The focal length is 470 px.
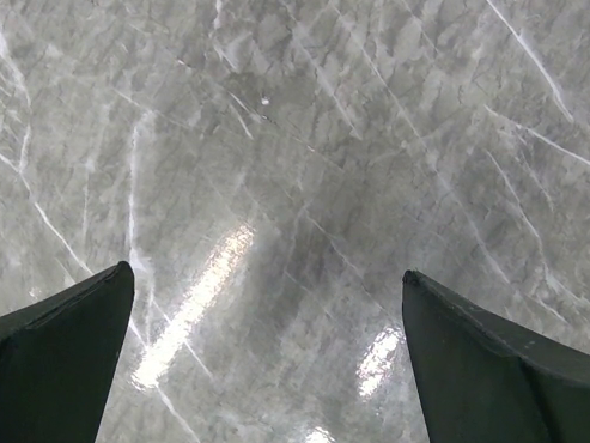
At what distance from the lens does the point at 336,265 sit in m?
0.271

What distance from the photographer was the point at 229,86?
27.7 cm

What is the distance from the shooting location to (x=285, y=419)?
0.883 feet

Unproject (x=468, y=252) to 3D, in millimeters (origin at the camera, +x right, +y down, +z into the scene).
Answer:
(98, 17, 267)

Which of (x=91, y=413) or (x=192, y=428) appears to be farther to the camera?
(x=192, y=428)

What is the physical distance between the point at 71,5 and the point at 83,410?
0.263 meters

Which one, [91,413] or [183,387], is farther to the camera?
[183,387]

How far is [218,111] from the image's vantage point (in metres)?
0.277

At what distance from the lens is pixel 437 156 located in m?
0.270

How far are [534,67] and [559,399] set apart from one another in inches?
9.98

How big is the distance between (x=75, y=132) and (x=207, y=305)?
13.3cm

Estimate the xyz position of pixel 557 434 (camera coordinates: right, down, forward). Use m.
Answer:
(0.036, 0.030, 0.065)

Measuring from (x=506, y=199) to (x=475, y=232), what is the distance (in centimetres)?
2.6

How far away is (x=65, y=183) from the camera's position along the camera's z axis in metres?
0.281

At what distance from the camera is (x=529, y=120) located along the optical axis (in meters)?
0.268

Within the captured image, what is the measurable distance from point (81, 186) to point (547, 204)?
272 mm

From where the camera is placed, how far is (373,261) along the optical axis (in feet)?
0.884

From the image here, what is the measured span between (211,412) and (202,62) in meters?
0.207

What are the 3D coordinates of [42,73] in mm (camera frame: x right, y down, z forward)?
(-156, -91, 284)

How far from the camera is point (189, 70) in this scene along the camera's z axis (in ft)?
0.916

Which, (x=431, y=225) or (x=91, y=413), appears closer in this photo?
(x=91, y=413)
